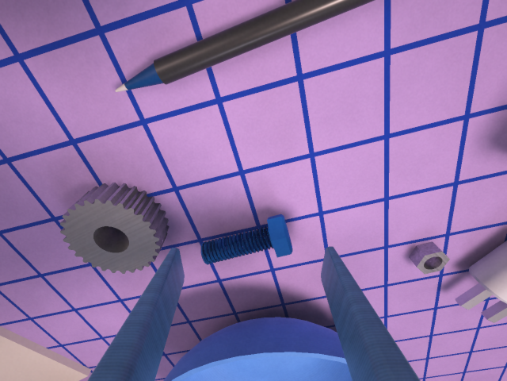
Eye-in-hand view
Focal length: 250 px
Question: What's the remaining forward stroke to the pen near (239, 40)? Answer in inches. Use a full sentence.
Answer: The along-axis distance from the fingertips to the pen near (239, 40) works out to 0.6 inches.

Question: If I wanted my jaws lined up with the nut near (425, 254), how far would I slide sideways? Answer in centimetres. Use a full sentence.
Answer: The arm's lateral step to align the jaws with the nut near (425, 254) is 7.9 centimetres to the right.

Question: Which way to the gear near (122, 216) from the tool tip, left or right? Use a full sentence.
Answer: Relative to my fingers, the gear near (122, 216) is on my left.

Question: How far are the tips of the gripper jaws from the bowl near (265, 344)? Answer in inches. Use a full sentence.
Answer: Measured from the fingertips, the bowl near (265, 344) is 1.5 inches away.

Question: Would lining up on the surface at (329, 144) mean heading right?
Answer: yes

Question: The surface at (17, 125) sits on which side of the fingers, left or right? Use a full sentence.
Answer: To bring the tool in line with the surface at (17, 125), nudge it left.

